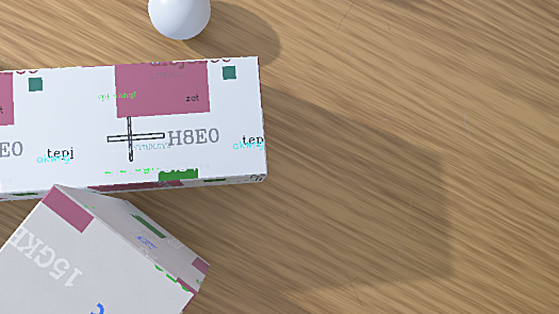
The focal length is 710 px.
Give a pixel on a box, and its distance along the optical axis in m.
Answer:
(77, 298), 0.265 m

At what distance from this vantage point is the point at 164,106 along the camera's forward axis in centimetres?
40.2

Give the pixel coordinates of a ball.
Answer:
[179, 9]

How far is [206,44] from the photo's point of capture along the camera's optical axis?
479 millimetres

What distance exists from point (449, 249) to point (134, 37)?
25.4 centimetres

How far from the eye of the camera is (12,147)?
39.4 cm

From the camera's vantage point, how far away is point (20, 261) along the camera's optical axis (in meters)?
0.265

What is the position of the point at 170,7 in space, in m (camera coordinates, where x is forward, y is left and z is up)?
(0.441, 0.067, 0.092)

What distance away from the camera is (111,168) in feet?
1.303

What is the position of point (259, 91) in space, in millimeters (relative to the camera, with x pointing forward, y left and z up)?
(407, 12, 38)

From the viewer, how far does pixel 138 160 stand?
0.399m

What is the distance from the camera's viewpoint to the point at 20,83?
39.8 centimetres

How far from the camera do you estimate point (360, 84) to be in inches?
19.07

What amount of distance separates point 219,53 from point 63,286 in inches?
9.74
